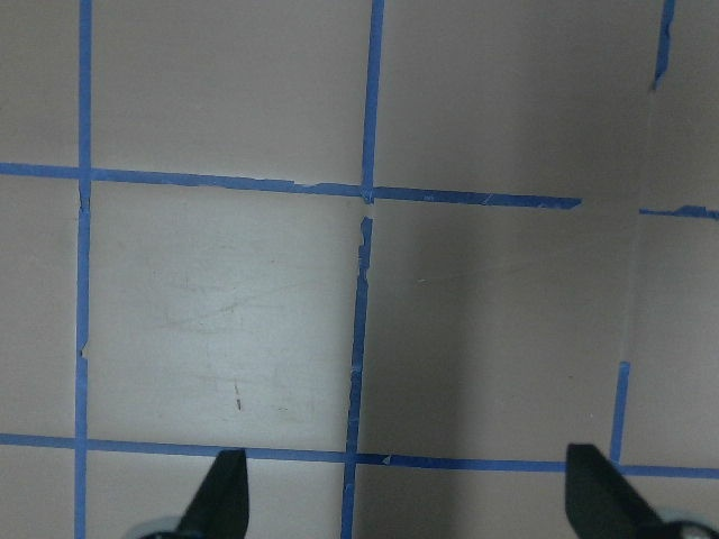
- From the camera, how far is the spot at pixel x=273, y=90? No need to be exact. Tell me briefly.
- 44 cm from the camera.
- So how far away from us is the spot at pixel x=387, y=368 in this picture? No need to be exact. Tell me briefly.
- 46 cm from the camera.
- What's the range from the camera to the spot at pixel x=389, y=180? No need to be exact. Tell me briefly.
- 45 cm.
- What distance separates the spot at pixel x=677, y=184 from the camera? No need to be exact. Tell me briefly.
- 45 cm or so.
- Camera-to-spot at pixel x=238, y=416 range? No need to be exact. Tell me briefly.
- Maybe 47 cm.
